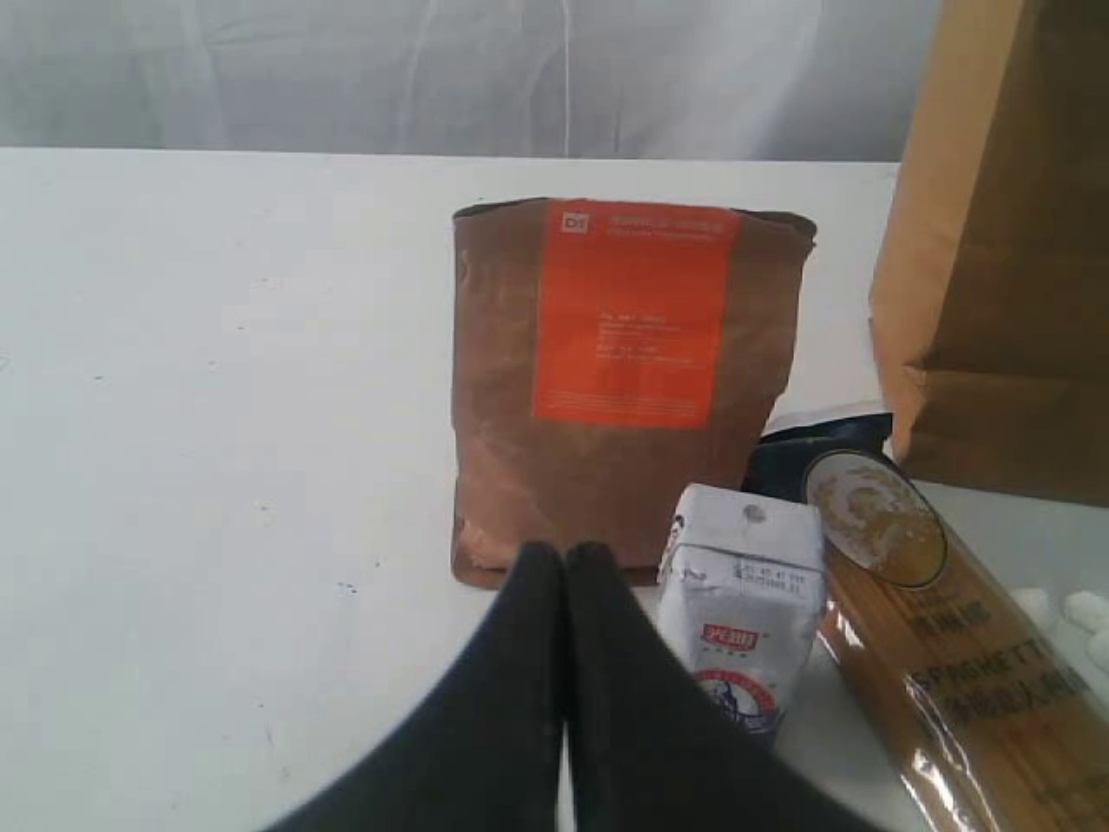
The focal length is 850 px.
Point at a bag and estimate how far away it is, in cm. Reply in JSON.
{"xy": [626, 328], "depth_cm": 30.1}
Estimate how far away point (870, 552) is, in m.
0.357
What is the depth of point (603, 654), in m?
0.086
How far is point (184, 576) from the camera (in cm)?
36.4
